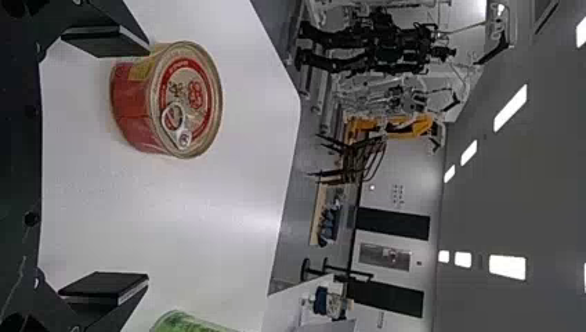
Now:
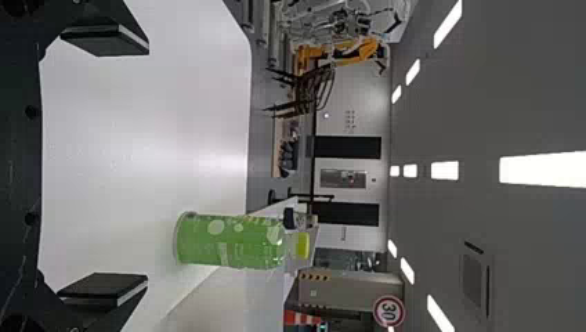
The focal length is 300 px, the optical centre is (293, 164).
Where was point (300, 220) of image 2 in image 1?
[334, 304]
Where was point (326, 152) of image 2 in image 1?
[369, 226]
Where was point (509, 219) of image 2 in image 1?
out of view
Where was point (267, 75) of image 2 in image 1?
[316, 141]
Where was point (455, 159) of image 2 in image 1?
[521, 256]
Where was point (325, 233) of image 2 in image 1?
[360, 317]
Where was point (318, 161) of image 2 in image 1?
[359, 234]
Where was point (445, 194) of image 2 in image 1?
[507, 293]
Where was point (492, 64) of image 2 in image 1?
[567, 153]
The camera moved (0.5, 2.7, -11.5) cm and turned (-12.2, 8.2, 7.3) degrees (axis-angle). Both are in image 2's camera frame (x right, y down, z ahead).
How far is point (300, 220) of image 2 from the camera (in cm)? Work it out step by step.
In image 1: (334, 304)
Lens distortion: small
Corrected for the turn = (334, 304) rotated by (12.2, -8.2, -7.3) degrees = (302, 228)
Disparity in y = 228 - 220 = 8 px, too small to triangulate
Depth by eye ~ 183.6 cm
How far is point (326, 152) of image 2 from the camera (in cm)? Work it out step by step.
In image 1: (369, 226)
Lens distortion: small
Corrected for the turn = (369, 226) rotated by (12.2, -8.2, -7.3) degrees = (327, 154)
Disparity in y = 154 - 152 = 2 px, too small to triangulate
Depth by eye ~ 1082.9 cm
